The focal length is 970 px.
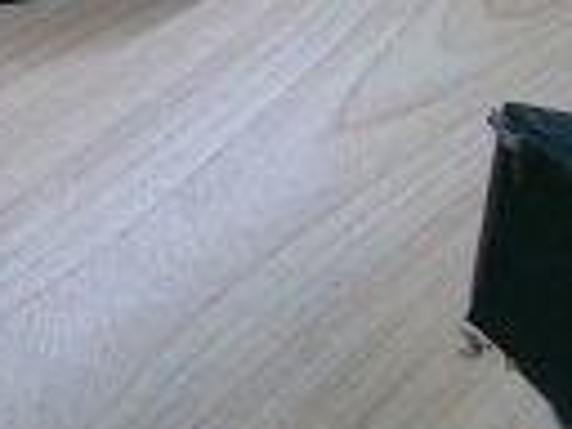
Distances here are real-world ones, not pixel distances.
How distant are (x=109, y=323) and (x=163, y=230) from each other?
0.065 feet

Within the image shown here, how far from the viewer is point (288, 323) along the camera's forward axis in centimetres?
15.8

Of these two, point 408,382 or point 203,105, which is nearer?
point 408,382

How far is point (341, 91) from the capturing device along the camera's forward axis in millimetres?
188

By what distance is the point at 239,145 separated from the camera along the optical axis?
0.177m

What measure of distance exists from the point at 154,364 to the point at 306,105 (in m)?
0.060

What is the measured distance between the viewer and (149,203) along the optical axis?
0.167m

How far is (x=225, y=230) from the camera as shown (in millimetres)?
166

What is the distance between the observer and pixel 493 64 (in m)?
0.198

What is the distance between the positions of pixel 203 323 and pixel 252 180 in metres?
0.030

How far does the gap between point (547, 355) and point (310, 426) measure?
0.194 feet

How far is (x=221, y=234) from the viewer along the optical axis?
0.166 metres

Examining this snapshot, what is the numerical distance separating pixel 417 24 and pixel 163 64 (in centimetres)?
5.2

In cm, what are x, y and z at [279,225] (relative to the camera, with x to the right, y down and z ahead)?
(-0.2, 0.2, 16.9)

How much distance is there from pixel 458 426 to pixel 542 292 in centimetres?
6.3

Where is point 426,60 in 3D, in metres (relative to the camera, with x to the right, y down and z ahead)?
(0.026, -0.030, 0.196)

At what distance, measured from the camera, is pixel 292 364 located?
6.09 inches

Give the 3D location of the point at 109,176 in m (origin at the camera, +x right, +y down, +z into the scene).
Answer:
(-0.031, -0.006, 0.168)

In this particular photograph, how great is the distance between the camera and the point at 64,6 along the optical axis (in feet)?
0.625

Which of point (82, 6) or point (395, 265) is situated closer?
point (395, 265)
